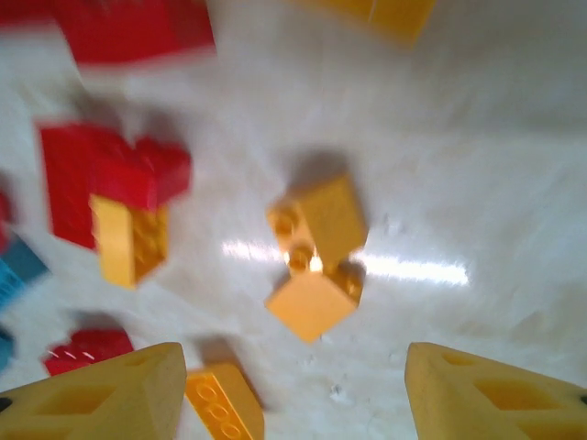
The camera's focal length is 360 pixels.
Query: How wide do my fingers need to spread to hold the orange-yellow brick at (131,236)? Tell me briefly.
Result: About 0.037 metres across.
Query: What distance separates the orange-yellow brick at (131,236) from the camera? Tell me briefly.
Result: I'd estimate 0.173 metres.
